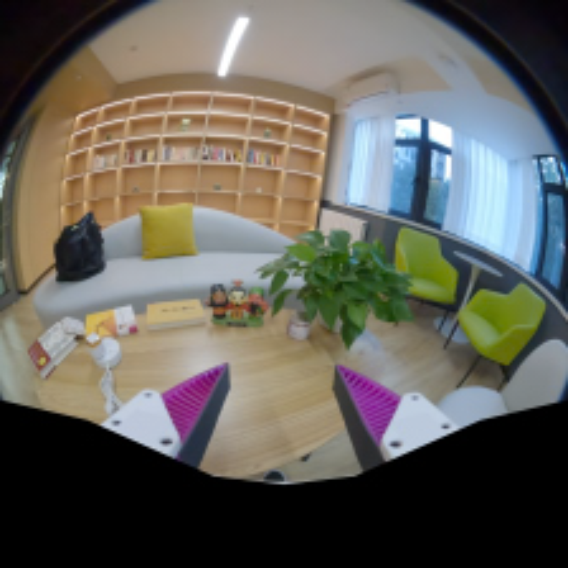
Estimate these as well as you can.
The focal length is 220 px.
**Question:** Work out how far the spot at [406, 204] is from the wooden bookshelf near [204, 158]. (in feet) No need to be exact. Number only. Write "not visible" for anything that's not in the picture.
**Answer:** 9

**Question:** which one is more distant the spot at [303, 120] or the low table near [257, 374]
Write "not visible" for anything that's not in the picture.
**Answer:** spot at [303, 120]

**Question:** Where in the image can you see a white sofa? Write "not visible" for anything that's not in the picture.
**Answer:** [181, 272]

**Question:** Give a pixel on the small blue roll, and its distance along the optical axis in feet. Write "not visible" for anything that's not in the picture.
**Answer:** not visible

**Question:** Give a pixel on a leafy potted plant, and its distance along the optical axis in feet. Write "not visible" for anything that's not in the picture.
**Answer:** [335, 275], 2 feet

